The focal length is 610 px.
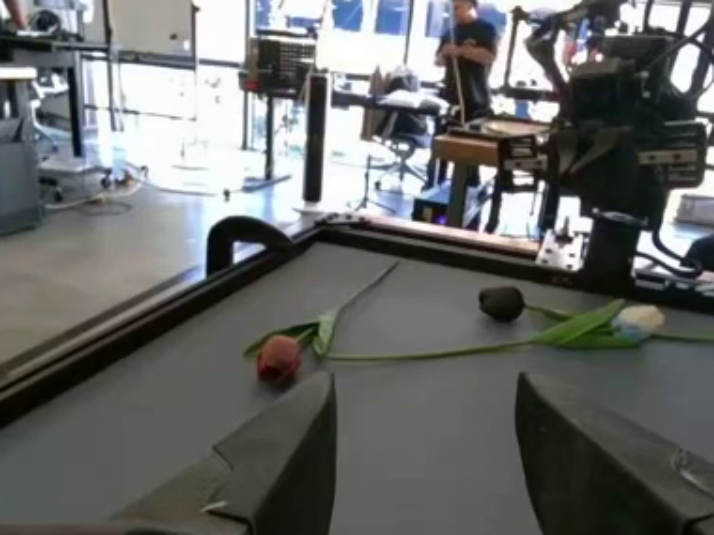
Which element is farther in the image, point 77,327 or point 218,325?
point 77,327

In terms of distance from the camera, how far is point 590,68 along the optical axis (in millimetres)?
557

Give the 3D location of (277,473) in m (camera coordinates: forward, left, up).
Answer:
(0.067, 0.009, -0.023)

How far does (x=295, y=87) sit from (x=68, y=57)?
1.447m

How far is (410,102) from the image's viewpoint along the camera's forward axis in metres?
4.439

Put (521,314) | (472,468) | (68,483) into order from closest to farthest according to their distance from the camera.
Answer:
(68,483) → (472,468) → (521,314)

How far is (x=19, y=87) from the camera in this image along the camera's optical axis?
3.510 metres

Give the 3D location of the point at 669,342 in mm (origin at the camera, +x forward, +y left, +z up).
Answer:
(592, -311, -75)

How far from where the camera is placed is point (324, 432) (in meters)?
0.086

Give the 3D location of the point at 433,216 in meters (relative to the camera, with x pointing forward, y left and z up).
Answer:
(2.831, -0.353, 0.232)

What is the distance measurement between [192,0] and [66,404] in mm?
5077

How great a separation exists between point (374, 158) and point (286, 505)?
484.0 cm

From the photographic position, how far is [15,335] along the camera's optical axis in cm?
228.1

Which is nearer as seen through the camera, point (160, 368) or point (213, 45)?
point (160, 368)

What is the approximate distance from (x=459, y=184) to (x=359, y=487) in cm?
182.7

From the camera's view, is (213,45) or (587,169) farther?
(213,45)

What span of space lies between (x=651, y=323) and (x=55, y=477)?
514 millimetres

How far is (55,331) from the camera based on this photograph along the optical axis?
2340 mm

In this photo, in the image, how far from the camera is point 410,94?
452.1 centimetres

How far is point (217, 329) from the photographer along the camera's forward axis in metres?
0.544

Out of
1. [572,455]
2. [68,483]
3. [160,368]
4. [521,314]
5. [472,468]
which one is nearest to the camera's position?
[572,455]

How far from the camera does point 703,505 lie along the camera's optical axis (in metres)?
0.059

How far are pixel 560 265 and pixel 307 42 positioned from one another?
12.679 ft
